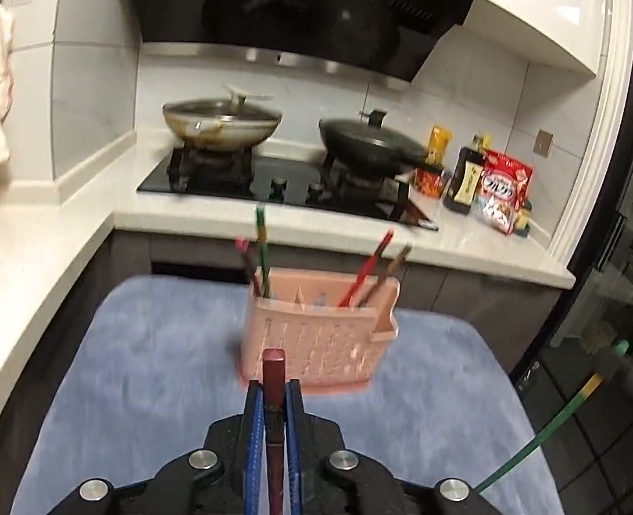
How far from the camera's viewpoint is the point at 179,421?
0.354 m

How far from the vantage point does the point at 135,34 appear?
34.13 inches

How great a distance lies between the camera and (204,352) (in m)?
0.458

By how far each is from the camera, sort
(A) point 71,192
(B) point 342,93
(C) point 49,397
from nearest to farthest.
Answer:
(C) point 49,397 < (A) point 71,192 < (B) point 342,93

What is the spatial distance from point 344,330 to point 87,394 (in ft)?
1.053

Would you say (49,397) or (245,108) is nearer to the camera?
(49,397)

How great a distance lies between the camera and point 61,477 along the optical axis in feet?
0.796

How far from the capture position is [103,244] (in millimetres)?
633

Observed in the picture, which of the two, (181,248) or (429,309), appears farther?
(429,309)

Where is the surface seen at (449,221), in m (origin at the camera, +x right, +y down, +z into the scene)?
(0.399, -0.114, 1.024)

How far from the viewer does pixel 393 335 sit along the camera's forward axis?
426mm

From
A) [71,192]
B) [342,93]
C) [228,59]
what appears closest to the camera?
[71,192]

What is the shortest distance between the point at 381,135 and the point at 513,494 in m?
0.831

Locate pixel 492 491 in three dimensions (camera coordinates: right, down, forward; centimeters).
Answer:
(24.4, 29.3, 35.4)

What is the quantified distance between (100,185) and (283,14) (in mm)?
699

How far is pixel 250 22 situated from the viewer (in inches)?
34.93

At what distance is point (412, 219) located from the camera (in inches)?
36.55

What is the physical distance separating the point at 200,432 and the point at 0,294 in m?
0.358

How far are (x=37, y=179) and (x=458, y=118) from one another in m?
1.377

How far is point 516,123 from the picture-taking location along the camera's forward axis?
1.265 metres

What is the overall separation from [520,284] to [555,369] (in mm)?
1386

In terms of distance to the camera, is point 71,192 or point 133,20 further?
point 133,20

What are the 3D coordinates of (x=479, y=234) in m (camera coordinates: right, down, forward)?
(0.496, -0.078, 1.006)
